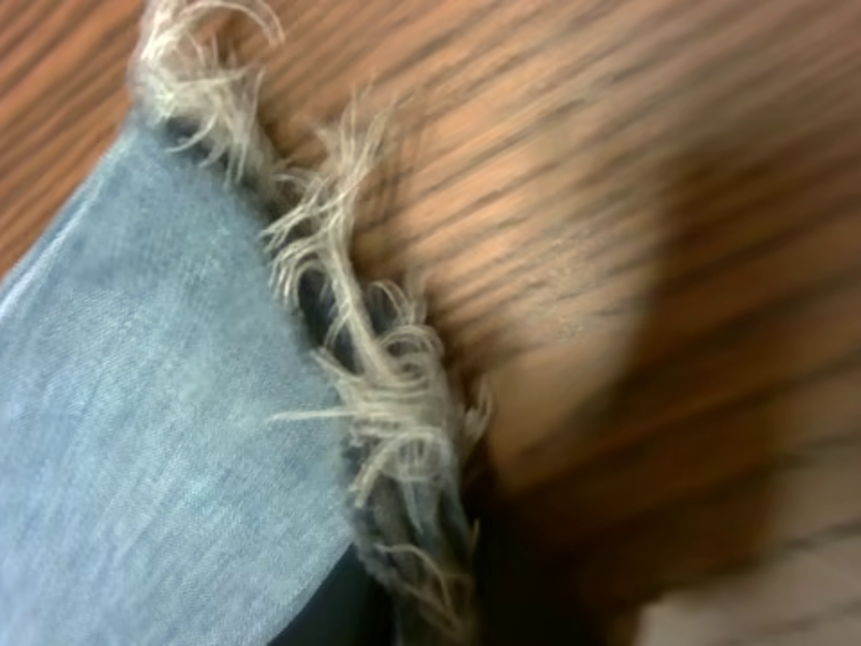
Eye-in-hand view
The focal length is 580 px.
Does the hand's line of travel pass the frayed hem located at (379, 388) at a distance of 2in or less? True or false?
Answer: True
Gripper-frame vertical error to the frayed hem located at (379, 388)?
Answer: 0.8in up
